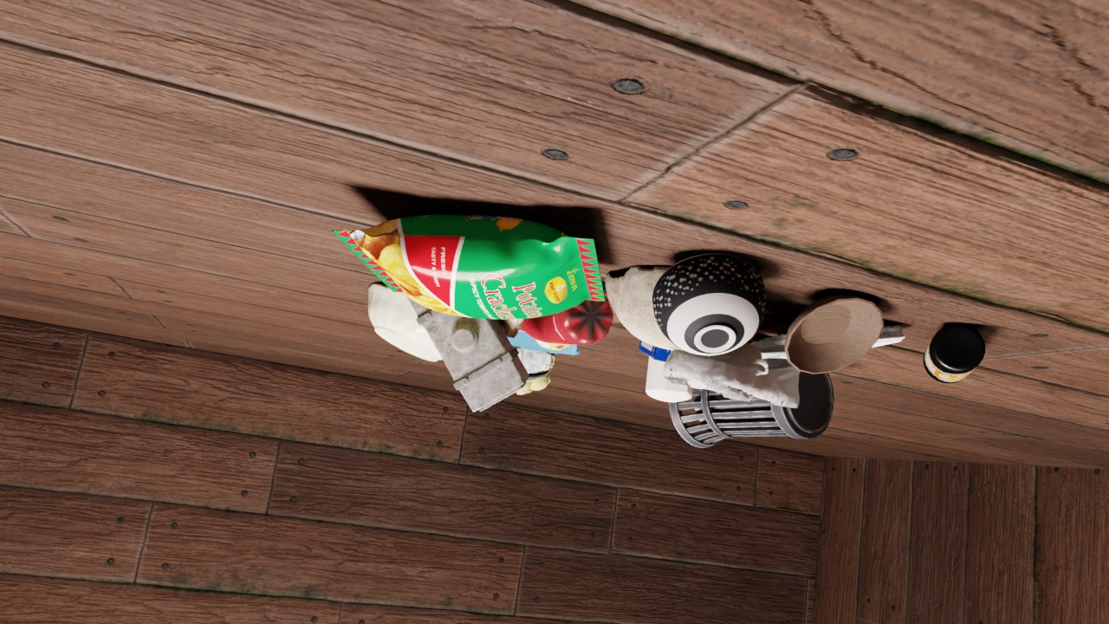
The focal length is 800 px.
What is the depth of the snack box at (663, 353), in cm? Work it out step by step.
Opposite edges: (640, 350), (783, 348)
Physical span ≈ 21.2 cm
Span in the image = √((783 - 640)² + (350 - 348)²) = 143 px
Depth = focal length · physical span / span in the image = 800 · 21.2 / 143 = 118.6 cm
